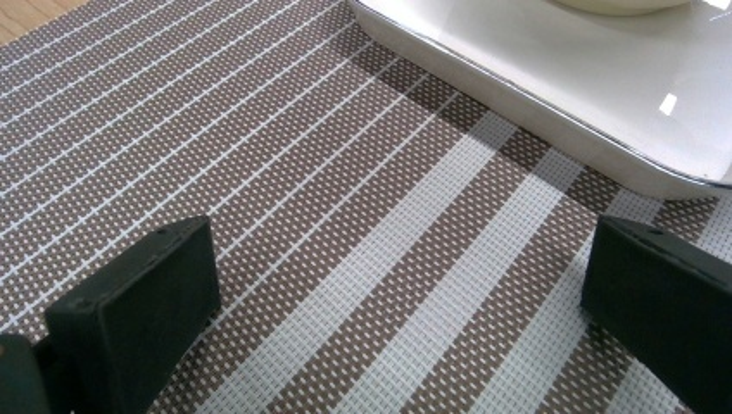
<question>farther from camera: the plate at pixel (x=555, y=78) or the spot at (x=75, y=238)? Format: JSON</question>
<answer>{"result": "plate at pixel (x=555, y=78)"}</answer>
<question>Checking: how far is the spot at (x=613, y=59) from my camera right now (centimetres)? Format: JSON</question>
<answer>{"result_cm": 13.0}</answer>
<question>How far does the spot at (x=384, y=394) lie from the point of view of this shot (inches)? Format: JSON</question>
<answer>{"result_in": 3.4}</answer>
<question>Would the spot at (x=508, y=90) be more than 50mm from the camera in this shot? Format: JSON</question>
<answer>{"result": true}</answer>
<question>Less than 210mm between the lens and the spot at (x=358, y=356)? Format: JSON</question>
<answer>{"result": true}</answer>
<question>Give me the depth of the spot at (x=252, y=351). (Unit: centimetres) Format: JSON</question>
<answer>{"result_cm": 9.0}</answer>
